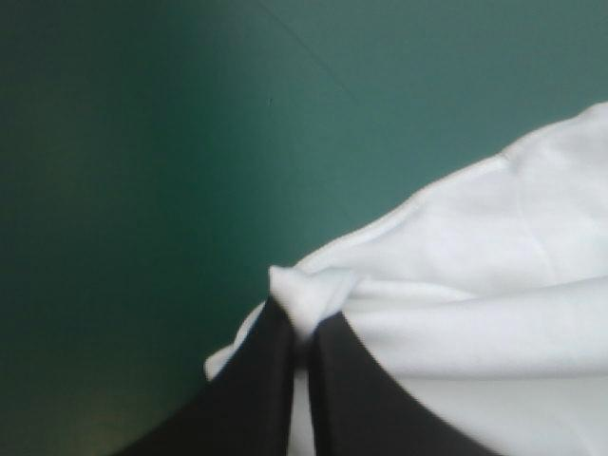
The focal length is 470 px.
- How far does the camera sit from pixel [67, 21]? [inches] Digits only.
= 10.2
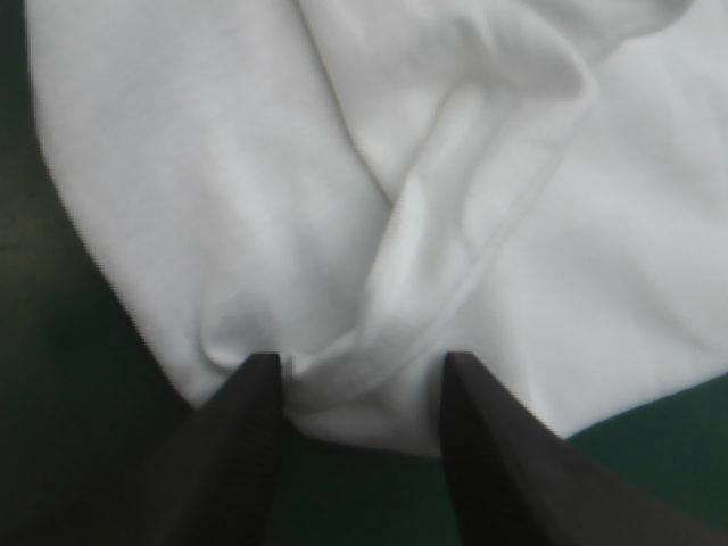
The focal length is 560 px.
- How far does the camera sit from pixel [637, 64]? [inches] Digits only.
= 4.7
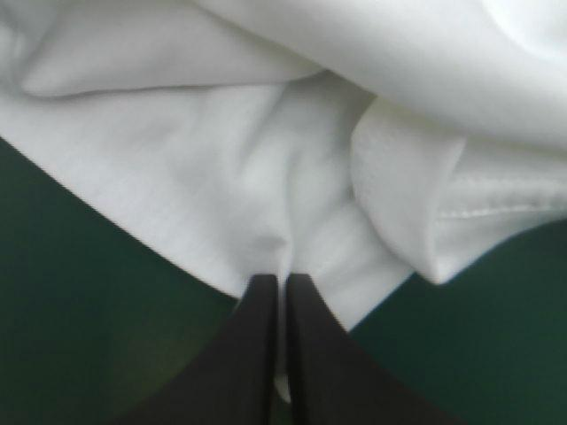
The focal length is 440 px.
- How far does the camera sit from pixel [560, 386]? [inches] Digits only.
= 5.0
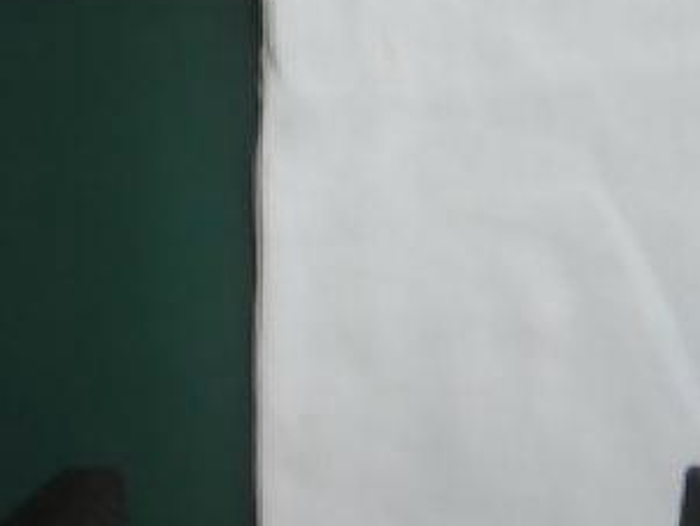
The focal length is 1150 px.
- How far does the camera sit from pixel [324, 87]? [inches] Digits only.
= 9.0
